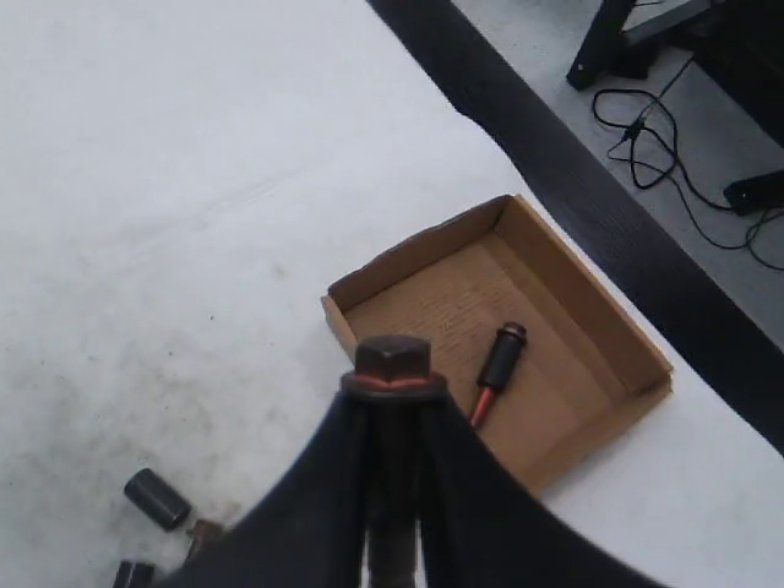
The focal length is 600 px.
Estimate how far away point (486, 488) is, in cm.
8.1
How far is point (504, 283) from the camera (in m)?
0.421
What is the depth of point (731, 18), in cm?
132.9
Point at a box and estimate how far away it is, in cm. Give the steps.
Location: (587, 406)
Edge pixels: (405, 238), (590, 451)
Size in pixels = sqrt((590 - 405)^2 + (451 - 238)^2) = 282 px
Actual size: about 16.6 cm
Depth = focal length * actual size / size in pixels = 600 * 16.6 / 282 = 35.3 cm
